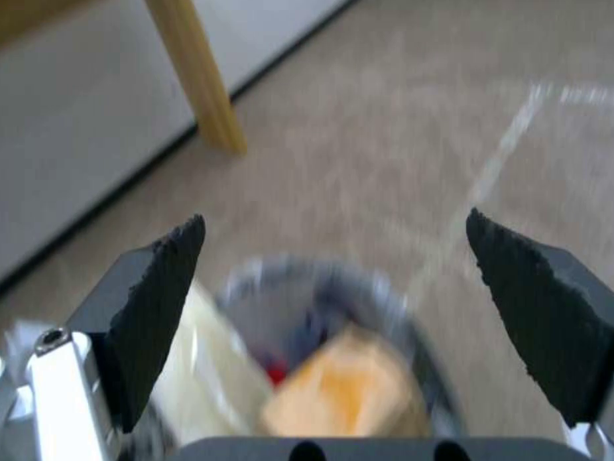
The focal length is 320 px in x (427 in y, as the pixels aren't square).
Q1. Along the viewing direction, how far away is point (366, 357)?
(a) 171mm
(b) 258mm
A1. b

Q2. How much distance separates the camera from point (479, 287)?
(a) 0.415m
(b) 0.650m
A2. b

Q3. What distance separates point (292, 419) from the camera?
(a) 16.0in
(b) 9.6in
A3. b

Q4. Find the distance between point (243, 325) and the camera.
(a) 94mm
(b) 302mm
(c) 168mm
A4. b

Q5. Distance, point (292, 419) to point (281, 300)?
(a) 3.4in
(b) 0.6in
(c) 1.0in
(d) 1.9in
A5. a

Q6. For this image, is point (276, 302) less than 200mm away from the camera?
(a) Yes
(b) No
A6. b

